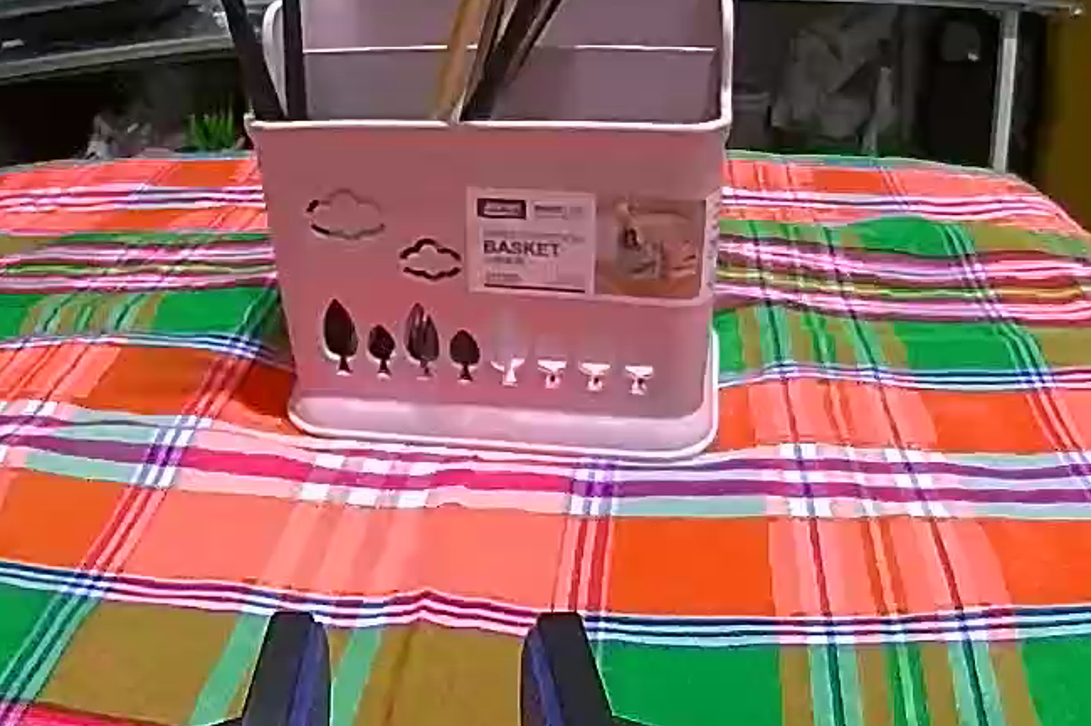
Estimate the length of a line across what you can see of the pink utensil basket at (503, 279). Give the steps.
True size ≈ 13.5 cm
Edge pixels: (266, 197), (713, 216)
Size in the image = √((713 − 266)² + (216 − 197)²) = 447 px
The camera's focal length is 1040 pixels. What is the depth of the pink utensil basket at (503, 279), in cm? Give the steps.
Distance = focal length × true size ÷ size in the image = 1040 × 13.5 ÷ 447 = 31.4 cm
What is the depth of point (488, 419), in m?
0.34
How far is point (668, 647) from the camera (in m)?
0.24
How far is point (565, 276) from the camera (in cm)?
30.4
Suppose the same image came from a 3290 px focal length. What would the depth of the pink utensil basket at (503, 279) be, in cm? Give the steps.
Distance = focal length × true size ÷ size in the image = 3290 × 13.5 ÷ 447 = 99.4 cm
